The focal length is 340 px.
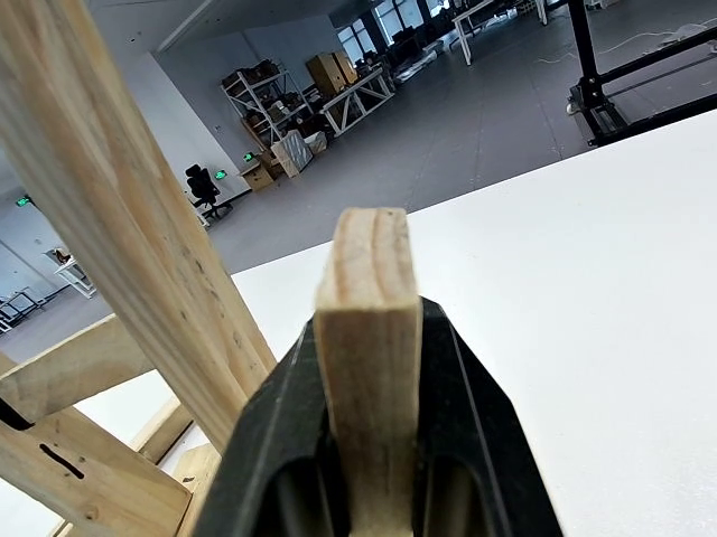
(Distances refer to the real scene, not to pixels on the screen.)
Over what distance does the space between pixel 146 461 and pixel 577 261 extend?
297 millimetres

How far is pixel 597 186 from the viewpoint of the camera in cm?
27.3

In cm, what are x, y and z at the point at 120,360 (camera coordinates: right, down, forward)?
(-10.6, 3.2, 14.4)

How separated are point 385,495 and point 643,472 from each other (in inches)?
5.00

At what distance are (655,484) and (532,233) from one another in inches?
7.38

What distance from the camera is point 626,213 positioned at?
0.776 feet

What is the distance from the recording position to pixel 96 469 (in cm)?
18.1

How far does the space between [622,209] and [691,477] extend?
18.3cm

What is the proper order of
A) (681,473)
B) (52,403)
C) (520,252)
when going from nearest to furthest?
1. (681,473)
2. (52,403)
3. (520,252)

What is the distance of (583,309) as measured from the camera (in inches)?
7.76

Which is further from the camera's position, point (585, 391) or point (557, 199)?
point (557, 199)

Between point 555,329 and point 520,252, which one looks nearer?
point 555,329

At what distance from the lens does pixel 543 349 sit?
0.190m

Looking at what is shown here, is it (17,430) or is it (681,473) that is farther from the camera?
(17,430)

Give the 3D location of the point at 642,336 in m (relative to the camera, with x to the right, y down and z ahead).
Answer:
(0.135, 0.025, 0.169)

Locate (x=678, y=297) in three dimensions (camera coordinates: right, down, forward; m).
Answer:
(0.159, 0.006, 0.175)

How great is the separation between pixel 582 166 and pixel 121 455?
40.1 cm

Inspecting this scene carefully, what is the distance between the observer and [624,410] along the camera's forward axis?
0.150m

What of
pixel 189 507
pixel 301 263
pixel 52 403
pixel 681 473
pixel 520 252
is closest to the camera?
pixel 681 473

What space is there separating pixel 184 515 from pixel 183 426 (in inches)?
4.10

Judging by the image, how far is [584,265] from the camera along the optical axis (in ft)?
0.724

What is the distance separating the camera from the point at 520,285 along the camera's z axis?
235 millimetres

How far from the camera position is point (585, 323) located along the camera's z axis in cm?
19.0
